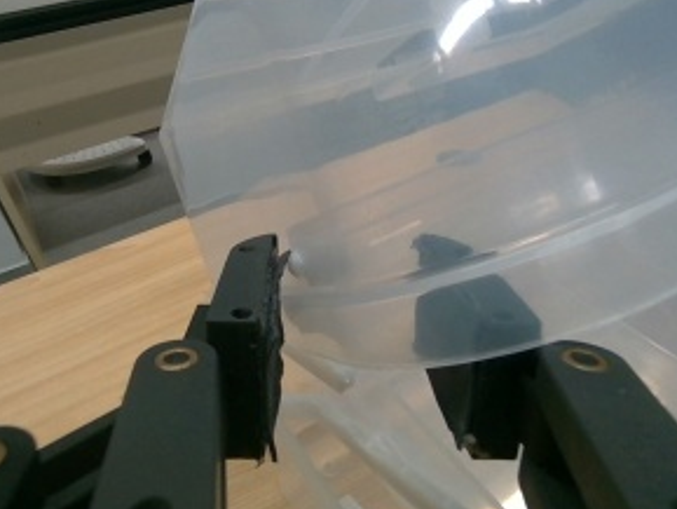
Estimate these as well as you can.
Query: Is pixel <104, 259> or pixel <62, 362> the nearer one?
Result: Pixel <62, 362>
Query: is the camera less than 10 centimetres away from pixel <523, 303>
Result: Yes
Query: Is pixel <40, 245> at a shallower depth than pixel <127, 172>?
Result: Yes
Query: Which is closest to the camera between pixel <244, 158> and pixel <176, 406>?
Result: Pixel <176, 406>
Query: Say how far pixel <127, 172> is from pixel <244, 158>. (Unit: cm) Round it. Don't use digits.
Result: One hundred eighty-six centimetres
